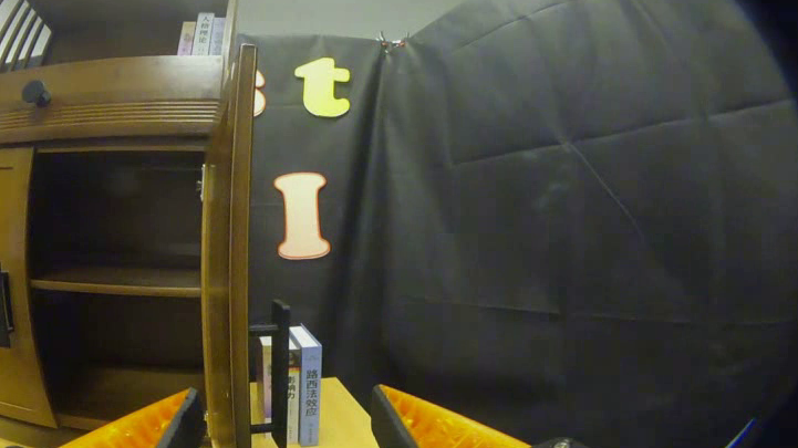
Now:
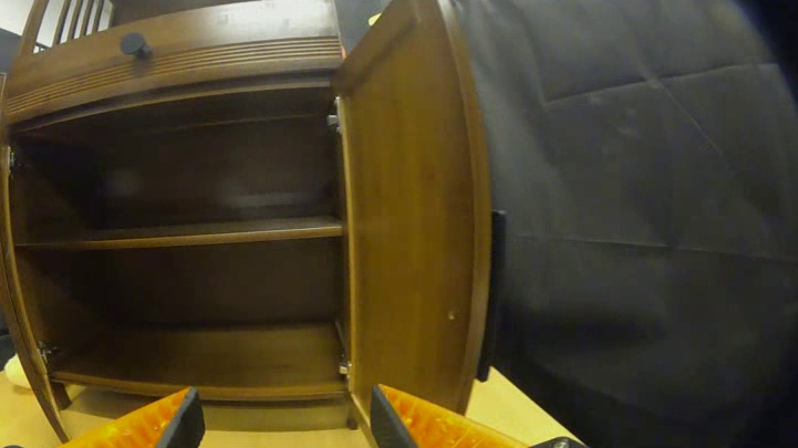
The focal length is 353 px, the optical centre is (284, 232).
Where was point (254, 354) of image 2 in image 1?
[130, 394]
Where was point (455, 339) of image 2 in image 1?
[236, 417]
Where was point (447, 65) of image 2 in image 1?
[240, 165]
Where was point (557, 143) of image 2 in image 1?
[457, 206]
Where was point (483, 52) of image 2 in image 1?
[401, 110]
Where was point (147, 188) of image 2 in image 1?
[49, 224]
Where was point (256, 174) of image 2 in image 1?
[148, 221]
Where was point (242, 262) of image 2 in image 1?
[130, 304]
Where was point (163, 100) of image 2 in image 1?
[54, 150]
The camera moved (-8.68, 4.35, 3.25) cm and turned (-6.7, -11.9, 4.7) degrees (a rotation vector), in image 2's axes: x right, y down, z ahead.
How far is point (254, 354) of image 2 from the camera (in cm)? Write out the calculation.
In image 1: (130, 394)
Lens distortion: too large to triangulate
Depth by eye: about 63.7 cm
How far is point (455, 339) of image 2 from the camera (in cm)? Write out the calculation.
In image 1: (236, 417)
Lens distortion: too large to triangulate
Depth by eye: about 20.2 cm
